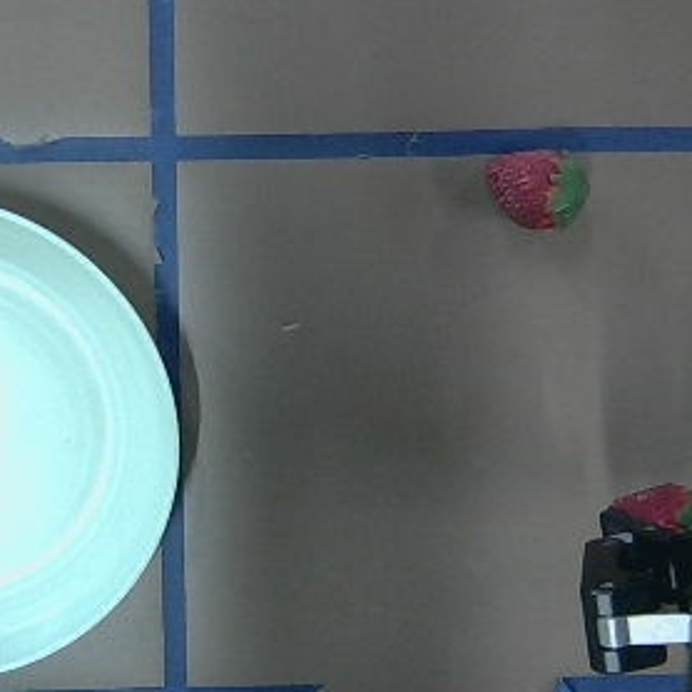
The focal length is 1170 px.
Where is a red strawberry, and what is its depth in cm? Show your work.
Location: (541, 187)
Endpoints: (491, 189), (586, 189)
Size in the image = 586 - 491 = 95 px
Actual size ≈ 3.5 cm
Depth = focal length * actual size / size in the image = 1170 * 3.5 / 95 = 43.1 cm
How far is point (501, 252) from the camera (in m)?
0.47
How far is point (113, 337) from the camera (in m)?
0.46
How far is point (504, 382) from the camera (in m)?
0.48
